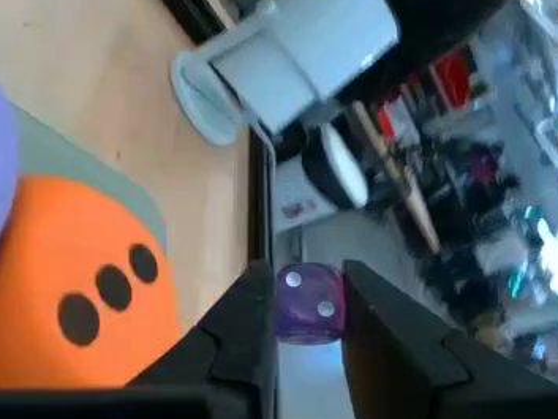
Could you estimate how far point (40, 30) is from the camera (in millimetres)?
327

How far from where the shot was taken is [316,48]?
438mm

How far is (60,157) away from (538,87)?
4979 millimetres

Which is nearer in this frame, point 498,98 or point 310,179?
point 310,179

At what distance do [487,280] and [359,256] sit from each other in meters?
1.362

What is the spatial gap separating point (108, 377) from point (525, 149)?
4927mm

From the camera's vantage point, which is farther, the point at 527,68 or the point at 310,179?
the point at 527,68

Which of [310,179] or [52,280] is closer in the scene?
[52,280]

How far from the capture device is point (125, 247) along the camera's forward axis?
18.6 centimetres

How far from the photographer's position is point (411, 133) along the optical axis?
2816 mm

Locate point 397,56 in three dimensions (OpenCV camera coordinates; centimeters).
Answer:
(11.0, -14.4, 47.8)

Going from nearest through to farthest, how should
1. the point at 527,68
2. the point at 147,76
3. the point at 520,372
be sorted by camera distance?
the point at 520,372 < the point at 147,76 < the point at 527,68

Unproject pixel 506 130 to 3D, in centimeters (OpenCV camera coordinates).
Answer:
(200.7, -70.3, 457.7)

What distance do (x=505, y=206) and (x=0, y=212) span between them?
16.109 feet

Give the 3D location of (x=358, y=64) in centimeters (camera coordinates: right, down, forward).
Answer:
(7.1, -13.3, 46.5)

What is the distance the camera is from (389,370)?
7.3 cm

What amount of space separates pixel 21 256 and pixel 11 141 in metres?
0.038

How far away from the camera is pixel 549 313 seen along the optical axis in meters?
4.457

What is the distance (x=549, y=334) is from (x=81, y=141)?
4.918m

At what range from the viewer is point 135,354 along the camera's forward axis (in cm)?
16.8

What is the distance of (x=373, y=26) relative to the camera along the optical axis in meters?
0.443

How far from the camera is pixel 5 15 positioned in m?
0.301

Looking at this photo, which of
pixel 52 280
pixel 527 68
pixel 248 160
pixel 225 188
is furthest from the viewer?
pixel 527 68
